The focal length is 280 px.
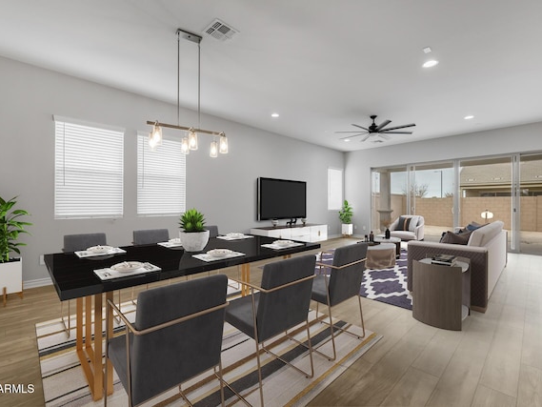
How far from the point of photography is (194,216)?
2.38 m

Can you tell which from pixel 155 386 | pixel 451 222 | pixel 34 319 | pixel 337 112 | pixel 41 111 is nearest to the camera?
pixel 155 386

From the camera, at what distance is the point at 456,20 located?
262cm

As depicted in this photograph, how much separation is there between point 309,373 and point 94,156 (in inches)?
160

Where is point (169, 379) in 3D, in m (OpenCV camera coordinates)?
(-0.47, 0.81, 1.27)

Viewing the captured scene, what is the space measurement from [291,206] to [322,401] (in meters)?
5.62

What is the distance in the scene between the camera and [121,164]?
4.39 metres

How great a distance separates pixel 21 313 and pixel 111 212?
1711 mm

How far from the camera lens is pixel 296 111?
5273 mm

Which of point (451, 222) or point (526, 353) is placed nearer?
point (526, 353)

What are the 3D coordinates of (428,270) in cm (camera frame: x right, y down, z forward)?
(150, 64, 266)

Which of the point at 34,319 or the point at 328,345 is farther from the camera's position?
the point at 34,319

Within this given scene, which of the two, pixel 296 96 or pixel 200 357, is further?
pixel 296 96

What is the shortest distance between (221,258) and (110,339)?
2.69 feet

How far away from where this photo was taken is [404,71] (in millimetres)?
3644

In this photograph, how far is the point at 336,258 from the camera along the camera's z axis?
83.2 inches

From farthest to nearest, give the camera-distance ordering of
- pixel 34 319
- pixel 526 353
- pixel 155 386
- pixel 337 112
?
1. pixel 337 112
2. pixel 34 319
3. pixel 526 353
4. pixel 155 386

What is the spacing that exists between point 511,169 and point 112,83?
821cm

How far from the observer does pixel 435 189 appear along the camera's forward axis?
7.43 meters

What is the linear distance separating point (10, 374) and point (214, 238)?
1909 mm

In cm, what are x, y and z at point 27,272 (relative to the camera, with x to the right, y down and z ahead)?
(-322, 91, 369)

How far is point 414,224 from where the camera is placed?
6838 mm

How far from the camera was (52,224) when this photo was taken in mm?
3817
